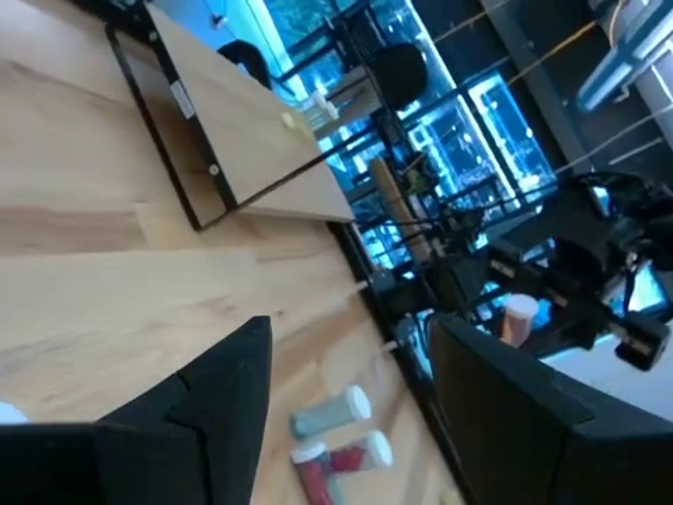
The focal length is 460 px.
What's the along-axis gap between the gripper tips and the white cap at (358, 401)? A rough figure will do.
20 cm.
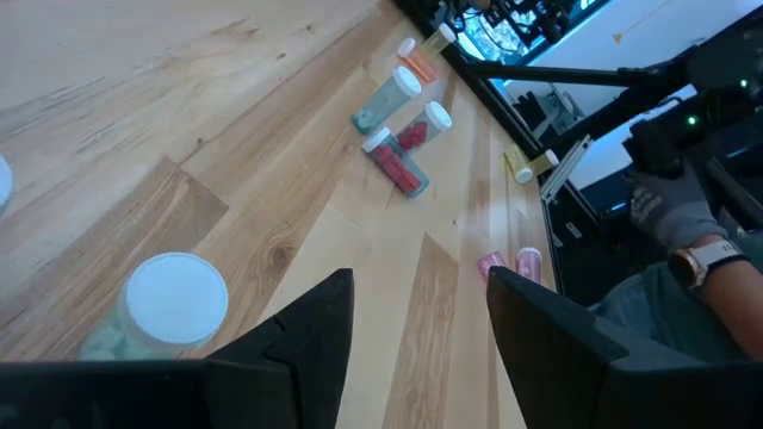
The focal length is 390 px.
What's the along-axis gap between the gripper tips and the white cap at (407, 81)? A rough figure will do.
23 cm.
